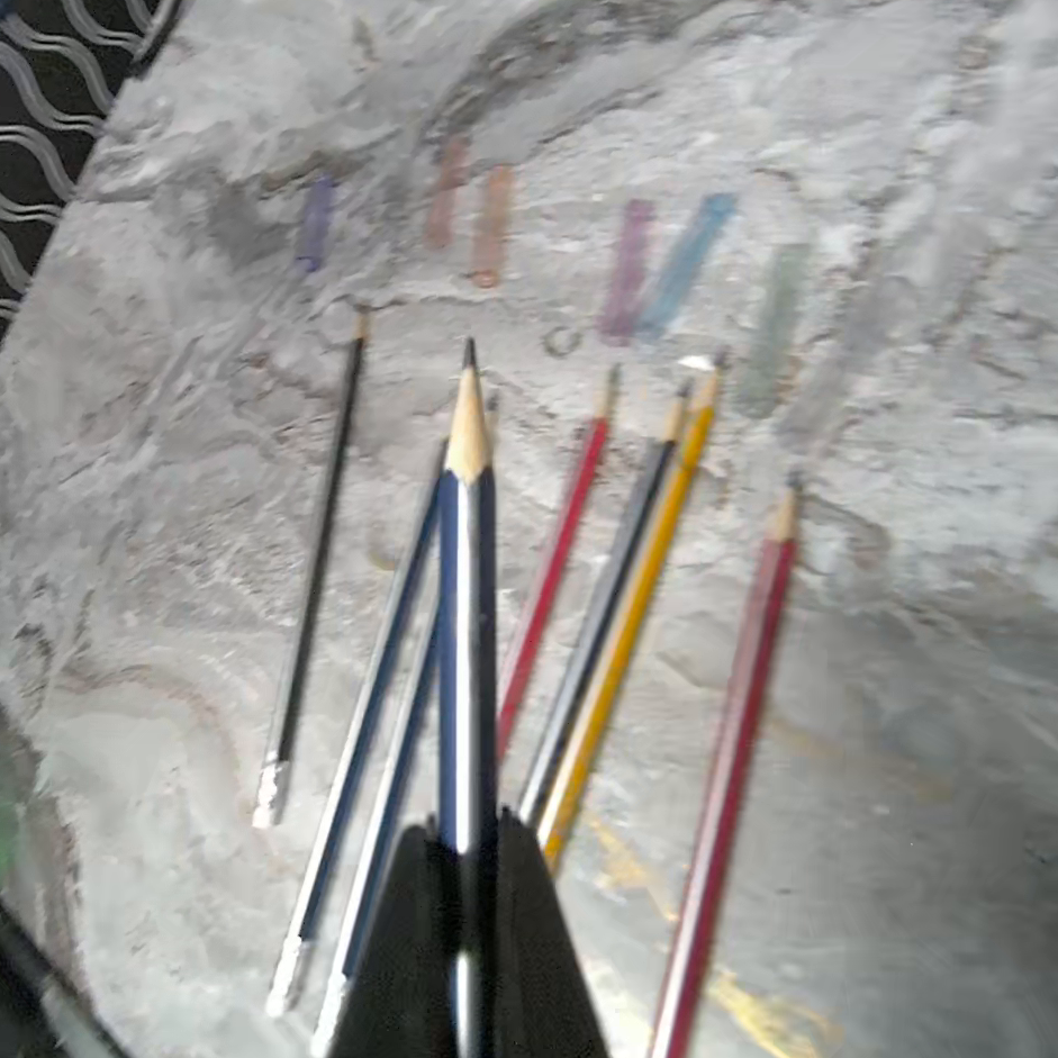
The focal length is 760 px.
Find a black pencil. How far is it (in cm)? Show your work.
Position in the image: (336, 462)
Edge pixels: (265, 826), (360, 311)
Size in pixels = √((360 − 265)² + (826 − 311)²) = 524 px
Physical size ≈ 18.5 cm
Depth = focal length × physical size / size in pixels = 760 × 18.5 / 524 = 26.8 cm
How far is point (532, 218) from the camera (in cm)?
28.5
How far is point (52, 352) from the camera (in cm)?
49.0
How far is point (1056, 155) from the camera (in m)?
0.187
